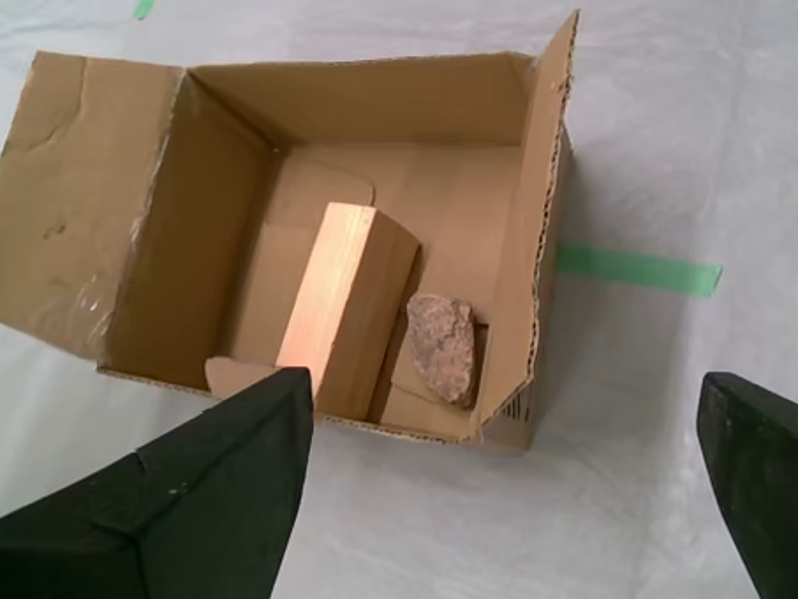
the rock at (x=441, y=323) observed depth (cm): 39.9
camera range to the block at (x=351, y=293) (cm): 38.8
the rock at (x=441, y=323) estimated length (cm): 5.8
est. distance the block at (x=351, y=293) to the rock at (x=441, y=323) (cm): 5.5
